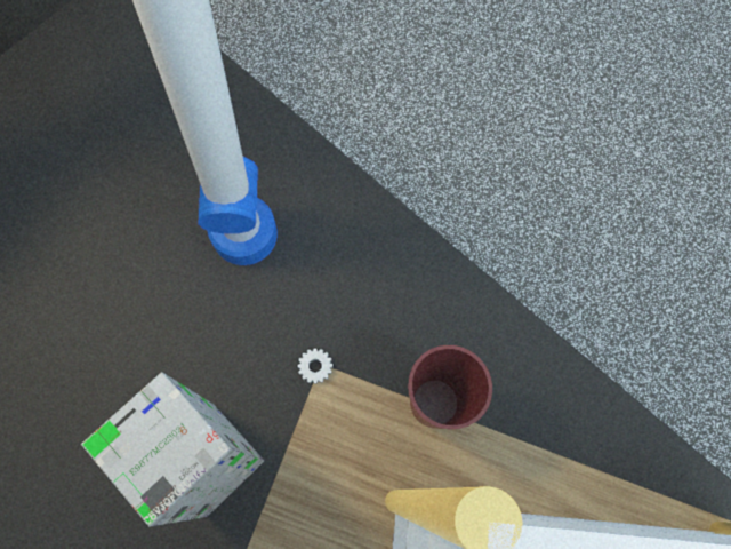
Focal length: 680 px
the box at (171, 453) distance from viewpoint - 471 millimetres
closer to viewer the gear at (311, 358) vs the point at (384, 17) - the gear at (311, 358)
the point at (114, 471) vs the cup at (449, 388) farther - the cup at (449, 388)
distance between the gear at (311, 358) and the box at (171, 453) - 224 millimetres
